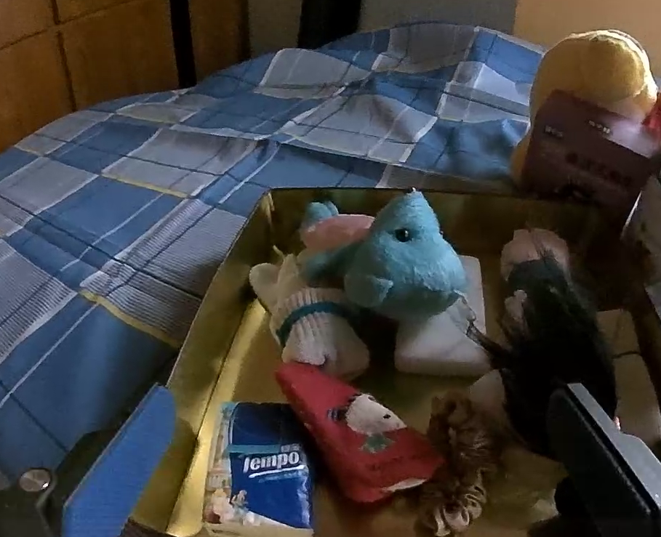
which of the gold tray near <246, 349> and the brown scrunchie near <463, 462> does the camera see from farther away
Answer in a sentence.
Looking at the gold tray near <246, 349> and the brown scrunchie near <463, 462>, the one further back is the gold tray.
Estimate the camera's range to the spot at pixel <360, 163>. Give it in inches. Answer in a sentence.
The camera is separated from the spot at pixel <360, 163> by 19 in.
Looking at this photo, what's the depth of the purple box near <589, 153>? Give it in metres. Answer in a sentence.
The estimated depth of the purple box near <589, 153> from the camera is 0.30 m.
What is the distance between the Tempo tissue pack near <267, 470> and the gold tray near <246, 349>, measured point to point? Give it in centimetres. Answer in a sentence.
Going straight from the Tempo tissue pack near <267, 470> to the gold tray near <246, 349> covers 11 cm.
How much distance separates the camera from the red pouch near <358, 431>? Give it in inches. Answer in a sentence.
The camera sees the red pouch near <358, 431> at a depth of 8 in.
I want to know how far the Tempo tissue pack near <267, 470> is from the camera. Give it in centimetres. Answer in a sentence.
The Tempo tissue pack near <267, 470> is at a depth of 20 cm.
